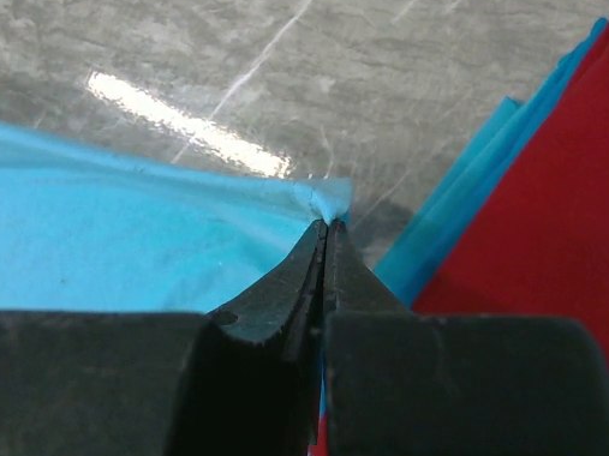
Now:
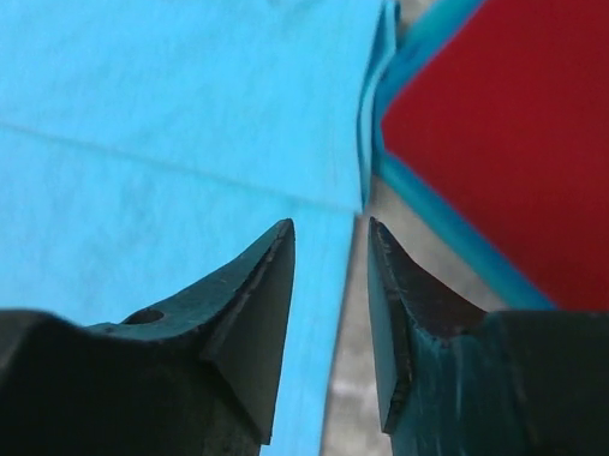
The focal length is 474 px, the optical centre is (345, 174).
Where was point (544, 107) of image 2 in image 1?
hidden
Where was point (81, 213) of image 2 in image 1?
out of view
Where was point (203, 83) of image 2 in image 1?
hidden
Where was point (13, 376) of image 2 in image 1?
on the gripper
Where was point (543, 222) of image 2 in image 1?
out of view
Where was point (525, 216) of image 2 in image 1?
out of view
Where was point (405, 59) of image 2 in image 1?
hidden
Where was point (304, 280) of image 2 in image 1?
out of view
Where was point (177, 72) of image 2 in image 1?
hidden
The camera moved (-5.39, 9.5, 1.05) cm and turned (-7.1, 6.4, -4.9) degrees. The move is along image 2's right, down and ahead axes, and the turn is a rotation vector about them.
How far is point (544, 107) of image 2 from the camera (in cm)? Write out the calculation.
In image 1: hidden, so can't triangulate
Estimated depth ≈ 16.0 cm
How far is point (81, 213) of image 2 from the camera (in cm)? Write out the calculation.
In image 1: out of view, so can't triangulate
Estimated depth ≈ 21.9 cm
